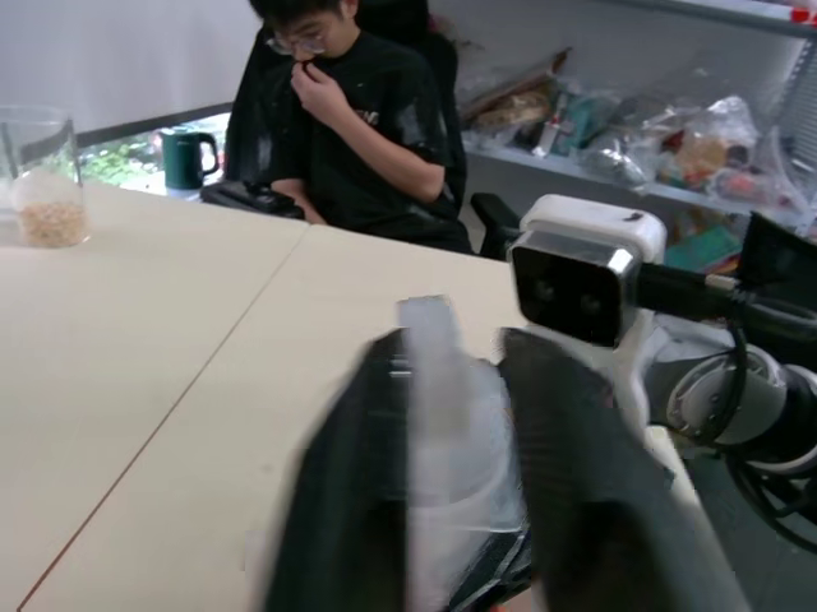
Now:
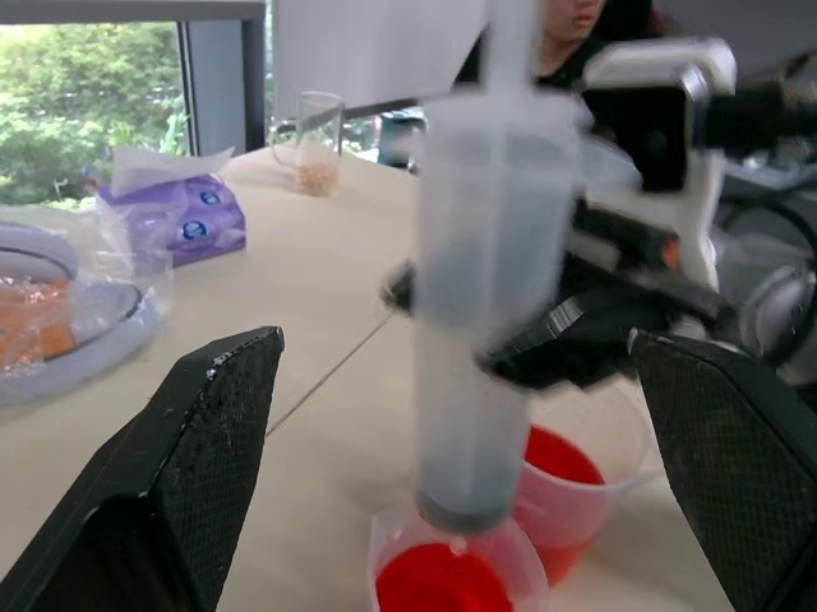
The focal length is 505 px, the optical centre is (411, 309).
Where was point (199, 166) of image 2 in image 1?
out of view
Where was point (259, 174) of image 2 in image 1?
out of view
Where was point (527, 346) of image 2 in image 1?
moved
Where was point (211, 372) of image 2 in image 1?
on the gripper
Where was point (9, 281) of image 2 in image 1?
out of view
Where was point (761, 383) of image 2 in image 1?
on the gripper
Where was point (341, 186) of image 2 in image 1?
[95, 228]
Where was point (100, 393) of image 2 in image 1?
out of view
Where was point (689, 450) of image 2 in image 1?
on the gripper
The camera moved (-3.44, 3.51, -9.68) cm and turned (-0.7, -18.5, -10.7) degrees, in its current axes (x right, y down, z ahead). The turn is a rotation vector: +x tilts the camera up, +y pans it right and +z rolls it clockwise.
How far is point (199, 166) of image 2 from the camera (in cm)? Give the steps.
In image 1: out of view, so can't triangulate
Depth by eye: about 49.8 cm
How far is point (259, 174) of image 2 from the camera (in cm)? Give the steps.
In image 1: out of view, so can't triangulate
Depth by eye: about 72.0 cm
